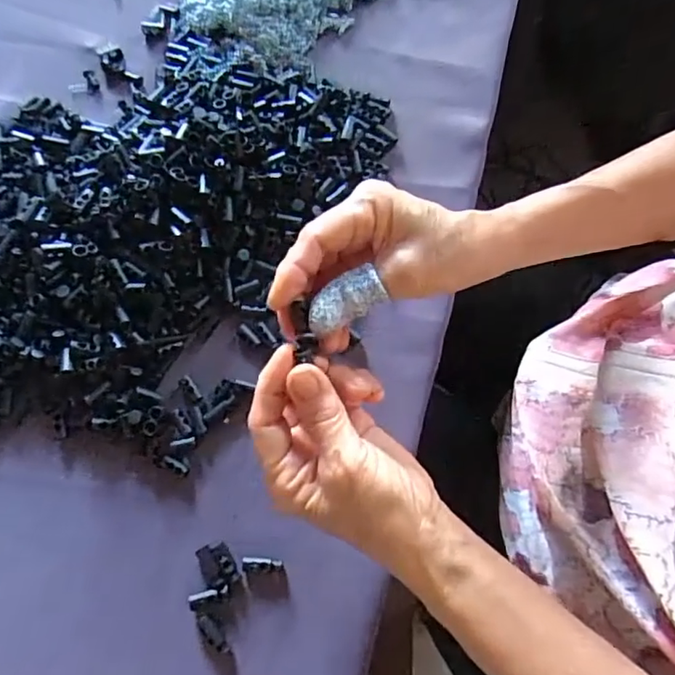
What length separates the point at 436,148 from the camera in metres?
0.414

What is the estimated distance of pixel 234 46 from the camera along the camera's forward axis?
1.393 ft

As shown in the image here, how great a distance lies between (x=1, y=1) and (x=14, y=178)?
0.626ft

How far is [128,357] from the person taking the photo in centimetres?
37.2

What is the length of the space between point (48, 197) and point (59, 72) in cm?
13.2

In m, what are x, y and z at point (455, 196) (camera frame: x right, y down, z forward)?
(0.086, -0.105, 0.406)

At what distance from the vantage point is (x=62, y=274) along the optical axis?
365mm

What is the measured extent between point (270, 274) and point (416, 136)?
0.155m

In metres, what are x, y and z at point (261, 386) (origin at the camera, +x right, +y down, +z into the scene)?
(-0.037, 0.023, 0.279)

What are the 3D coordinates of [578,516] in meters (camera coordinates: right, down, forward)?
(0.149, 0.109, 0.358)

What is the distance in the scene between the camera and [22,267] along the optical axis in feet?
1.202

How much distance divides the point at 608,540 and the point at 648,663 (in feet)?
0.213

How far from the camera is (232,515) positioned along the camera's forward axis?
365 millimetres

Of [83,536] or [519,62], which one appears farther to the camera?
[519,62]

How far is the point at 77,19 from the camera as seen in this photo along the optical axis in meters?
0.443

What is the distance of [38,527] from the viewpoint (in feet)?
1.216

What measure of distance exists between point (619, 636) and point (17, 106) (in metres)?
0.549

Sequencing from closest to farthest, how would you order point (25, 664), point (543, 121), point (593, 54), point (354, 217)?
point (354, 217) → point (25, 664) → point (593, 54) → point (543, 121)

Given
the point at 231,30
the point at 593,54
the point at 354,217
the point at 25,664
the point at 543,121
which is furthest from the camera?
the point at 543,121

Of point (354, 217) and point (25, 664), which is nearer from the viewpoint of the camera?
point (354, 217)

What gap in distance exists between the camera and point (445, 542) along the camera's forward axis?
0.925 feet

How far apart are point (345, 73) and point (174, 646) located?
0.410m

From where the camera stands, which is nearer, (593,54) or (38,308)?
(38,308)
